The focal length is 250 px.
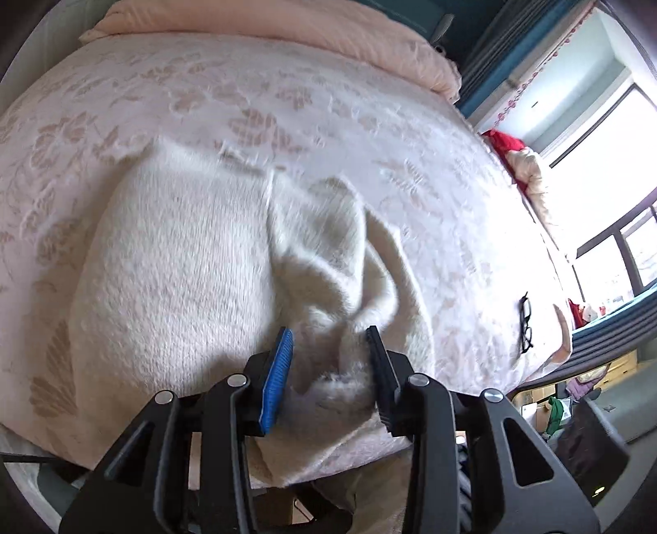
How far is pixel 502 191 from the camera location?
27.53 inches

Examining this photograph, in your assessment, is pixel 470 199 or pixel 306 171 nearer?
pixel 306 171

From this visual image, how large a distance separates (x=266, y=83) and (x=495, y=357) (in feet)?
2.091

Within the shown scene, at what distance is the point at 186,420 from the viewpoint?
0.061 metres

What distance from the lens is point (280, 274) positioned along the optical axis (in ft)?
0.541

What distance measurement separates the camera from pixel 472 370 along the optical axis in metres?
0.277

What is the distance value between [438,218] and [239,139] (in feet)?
1.103

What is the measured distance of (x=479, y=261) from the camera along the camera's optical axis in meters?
0.402

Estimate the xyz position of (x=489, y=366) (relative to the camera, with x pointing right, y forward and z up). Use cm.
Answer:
(23.8, 30.0, -14.6)

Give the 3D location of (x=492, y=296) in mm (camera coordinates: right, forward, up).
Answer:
(284, 373, -50)

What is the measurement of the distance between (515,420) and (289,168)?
32.6 centimetres

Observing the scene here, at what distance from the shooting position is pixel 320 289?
15.7 cm

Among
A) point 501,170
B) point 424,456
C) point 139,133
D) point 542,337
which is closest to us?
point 424,456

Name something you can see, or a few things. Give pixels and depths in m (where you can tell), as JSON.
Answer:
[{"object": "bright window", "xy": [607, 136]}, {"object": "cream knit sweater", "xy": [184, 267]}, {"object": "peach duvet", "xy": [287, 24]}, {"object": "pale pink flowered bedspread", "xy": [410, 123], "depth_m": 0.597}]

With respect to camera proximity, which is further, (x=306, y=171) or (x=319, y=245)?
(x=306, y=171)

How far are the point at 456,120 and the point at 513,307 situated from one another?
946 mm

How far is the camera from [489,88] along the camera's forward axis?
3.988 feet

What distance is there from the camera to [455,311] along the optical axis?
0.310 metres
